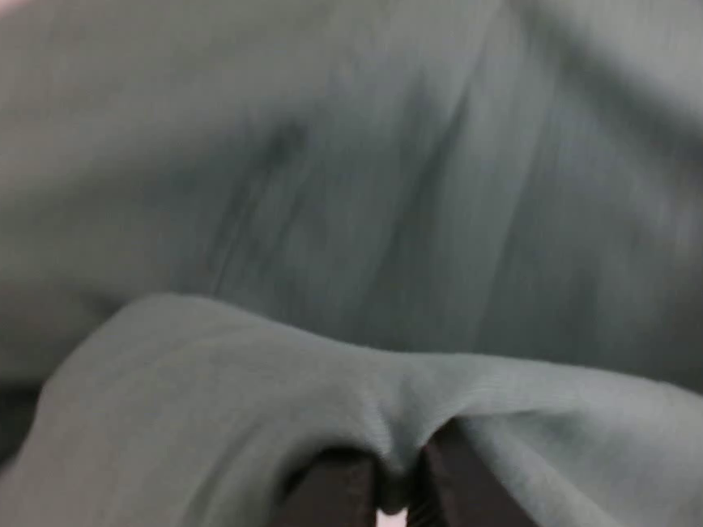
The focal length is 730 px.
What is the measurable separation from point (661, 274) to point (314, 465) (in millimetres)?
227

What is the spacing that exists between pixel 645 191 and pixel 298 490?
233 millimetres

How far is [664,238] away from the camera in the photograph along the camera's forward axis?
0.28 m

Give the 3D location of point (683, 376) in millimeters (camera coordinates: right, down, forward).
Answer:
(132, 45, 286)

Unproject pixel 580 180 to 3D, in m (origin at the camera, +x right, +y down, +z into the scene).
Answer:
(0.087, -0.032, 0.277)

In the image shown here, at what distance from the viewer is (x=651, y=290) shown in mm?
282

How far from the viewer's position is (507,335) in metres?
0.28

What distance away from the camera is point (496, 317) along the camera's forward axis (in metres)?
0.28

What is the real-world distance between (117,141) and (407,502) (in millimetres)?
183

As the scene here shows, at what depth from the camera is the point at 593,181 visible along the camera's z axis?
278 millimetres

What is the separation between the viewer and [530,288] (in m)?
0.28

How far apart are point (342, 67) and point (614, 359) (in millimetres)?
151

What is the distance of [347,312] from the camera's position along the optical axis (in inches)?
10.72

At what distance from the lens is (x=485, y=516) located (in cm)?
8.2

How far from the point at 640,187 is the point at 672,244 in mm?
26

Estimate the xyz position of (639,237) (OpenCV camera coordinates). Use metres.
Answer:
(0.112, -0.010, 0.281)

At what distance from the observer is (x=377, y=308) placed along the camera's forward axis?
0.898ft

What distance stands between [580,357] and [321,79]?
14.4cm
